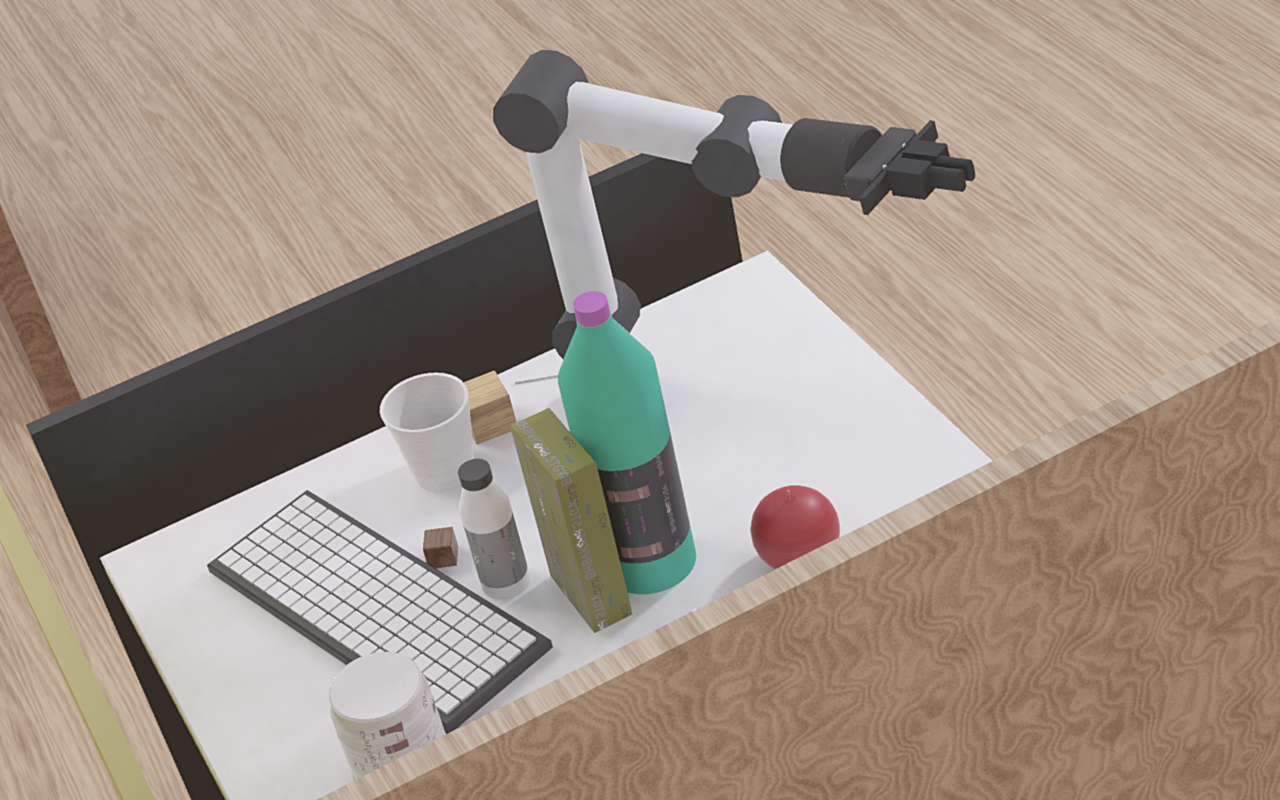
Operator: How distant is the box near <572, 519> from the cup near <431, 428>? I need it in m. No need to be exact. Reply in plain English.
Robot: Looks like 0.3 m.
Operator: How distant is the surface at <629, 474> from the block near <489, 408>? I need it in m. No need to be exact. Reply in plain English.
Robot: Looks like 0.3 m.
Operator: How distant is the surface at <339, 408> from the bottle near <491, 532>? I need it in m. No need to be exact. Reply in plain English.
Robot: Looks like 0.4 m.
